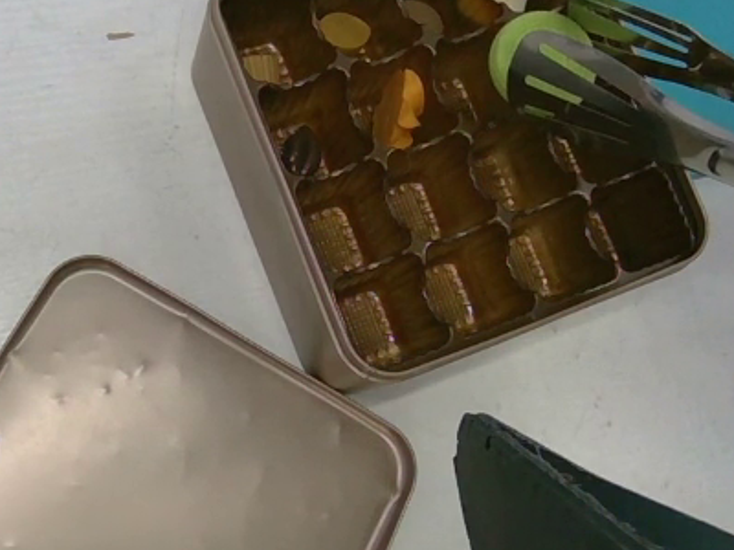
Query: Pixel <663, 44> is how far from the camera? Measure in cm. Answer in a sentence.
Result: Pixel <663, 44> appears at a camera distance of 32.9 cm.
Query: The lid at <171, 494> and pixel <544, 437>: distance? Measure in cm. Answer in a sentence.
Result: The vector from the lid at <171, 494> to pixel <544, 437> has a length of 18.1 cm.
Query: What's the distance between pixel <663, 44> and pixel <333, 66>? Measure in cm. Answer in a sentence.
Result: Going straight from pixel <663, 44> to pixel <333, 66> covers 13.2 cm.
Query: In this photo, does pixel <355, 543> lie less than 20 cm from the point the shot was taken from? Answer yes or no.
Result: No.
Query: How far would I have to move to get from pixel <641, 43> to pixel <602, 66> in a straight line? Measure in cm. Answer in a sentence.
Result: The actual distance between pixel <641, 43> and pixel <602, 66> is close to 1.6 cm.
